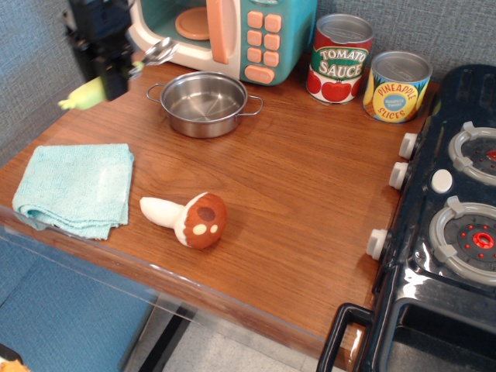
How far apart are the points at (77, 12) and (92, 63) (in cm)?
6.5
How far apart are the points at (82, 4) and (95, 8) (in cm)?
1.2
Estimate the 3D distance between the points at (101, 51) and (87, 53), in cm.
2.1
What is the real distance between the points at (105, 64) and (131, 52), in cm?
3.3
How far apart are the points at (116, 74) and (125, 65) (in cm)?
1.9
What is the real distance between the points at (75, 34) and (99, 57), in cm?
4.4
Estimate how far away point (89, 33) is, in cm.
42.4
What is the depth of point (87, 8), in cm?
40.4
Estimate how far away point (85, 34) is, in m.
0.429
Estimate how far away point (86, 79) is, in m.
0.480
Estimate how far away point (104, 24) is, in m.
0.425
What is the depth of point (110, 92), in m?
0.460
